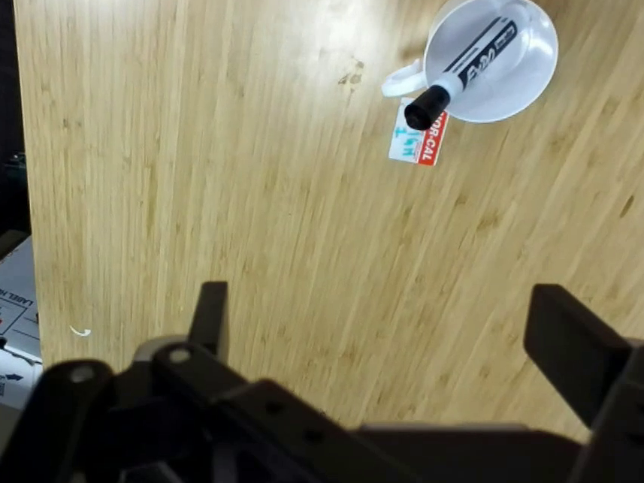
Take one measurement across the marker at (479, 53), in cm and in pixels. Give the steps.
Physical size ≈ 9.4 cm
Opposite edges: (409, 126), (523, 9)
Size in the image = √((523 − 409)² + (126 − 9)²) = 163 px
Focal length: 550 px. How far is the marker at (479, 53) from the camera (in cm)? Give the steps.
Distance from the camera = focal length × physical size / size in the image = 550 × 9.4 / 163 = 31.7 cm
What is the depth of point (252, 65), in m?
0.435
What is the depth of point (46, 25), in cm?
45.8
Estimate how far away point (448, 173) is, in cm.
44.1
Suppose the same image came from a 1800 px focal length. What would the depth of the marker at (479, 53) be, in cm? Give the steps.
Distance from the camera = focal length × physical size / size in the image = 1800 × 9.4 / 163 = 103.8 cm
